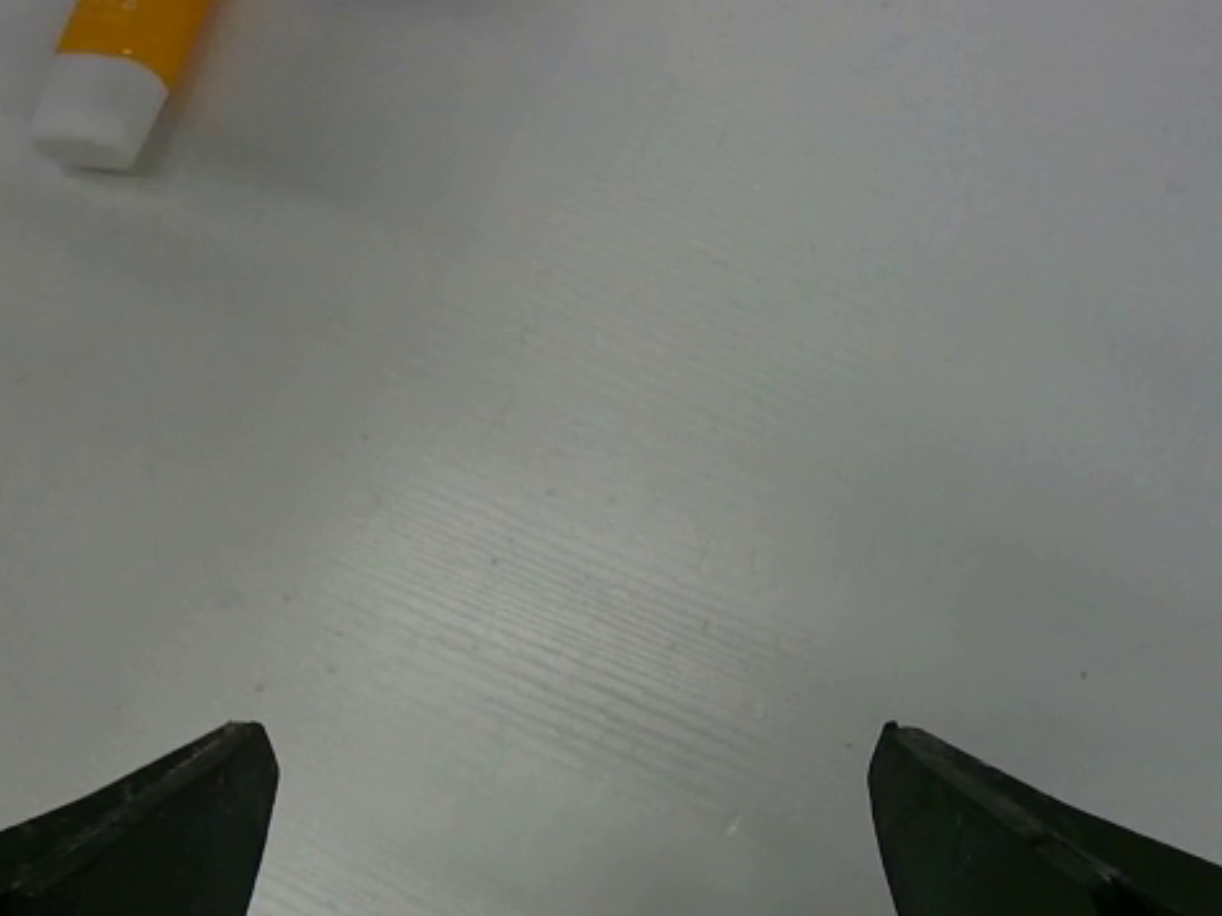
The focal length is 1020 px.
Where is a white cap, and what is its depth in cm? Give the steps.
Pixel: (101, 101)
Edge pixels: (41, 93), (151, 130)
Size in the image = sqrt((151 - 41)^2 + (130 - 93)^2) = 116 px
Actual size ≈ 3.3 cm
Depth = focal length * actual size / size in the image = 1020 * 3.3 / 116 = 29.0 cm
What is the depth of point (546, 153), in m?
0.293
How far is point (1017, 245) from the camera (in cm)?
27.9
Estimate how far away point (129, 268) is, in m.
0.295
